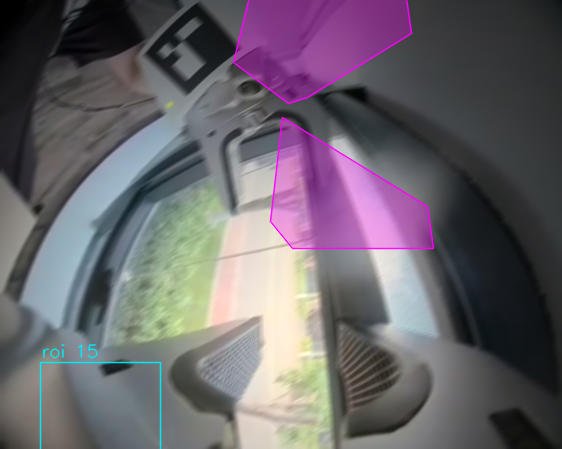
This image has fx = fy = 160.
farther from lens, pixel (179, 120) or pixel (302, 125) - Pixel (179, 120).
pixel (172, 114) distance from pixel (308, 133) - 244 cm.
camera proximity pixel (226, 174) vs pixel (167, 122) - Pixel (226, 174).
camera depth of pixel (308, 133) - 13 cm.
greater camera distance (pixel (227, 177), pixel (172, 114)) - Pixel (172, 114).
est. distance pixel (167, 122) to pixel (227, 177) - 227 cm.
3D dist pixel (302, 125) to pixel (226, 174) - 9 cm.
